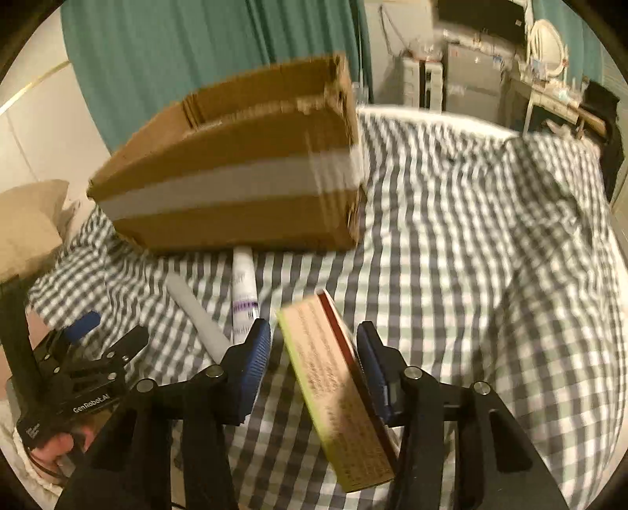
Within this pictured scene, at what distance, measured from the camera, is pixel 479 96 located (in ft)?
3.33

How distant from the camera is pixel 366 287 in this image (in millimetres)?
206

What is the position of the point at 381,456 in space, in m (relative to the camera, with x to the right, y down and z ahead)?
(0.029, 0.082, 0.076)

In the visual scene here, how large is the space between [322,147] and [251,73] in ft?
0.84

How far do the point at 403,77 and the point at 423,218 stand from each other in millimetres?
1509

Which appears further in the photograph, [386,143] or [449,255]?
[386,143]

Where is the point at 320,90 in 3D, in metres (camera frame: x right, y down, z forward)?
(0.008, -0.240, 0.275)

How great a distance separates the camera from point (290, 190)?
0.536 ft

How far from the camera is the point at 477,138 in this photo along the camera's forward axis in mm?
285

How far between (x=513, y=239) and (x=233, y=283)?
0.30 metres

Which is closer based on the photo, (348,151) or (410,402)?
(410,402)

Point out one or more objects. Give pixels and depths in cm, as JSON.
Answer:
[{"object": "tilted printed carton", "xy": [334, 388], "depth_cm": 10.0}]

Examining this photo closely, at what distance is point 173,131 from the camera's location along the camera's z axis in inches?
11.40

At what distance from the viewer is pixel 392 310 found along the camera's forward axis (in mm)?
187

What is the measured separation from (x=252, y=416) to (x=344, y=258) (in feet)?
0.52

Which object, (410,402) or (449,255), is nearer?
(410,402)

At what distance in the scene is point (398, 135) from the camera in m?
0.31

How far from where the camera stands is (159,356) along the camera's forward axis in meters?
0.20
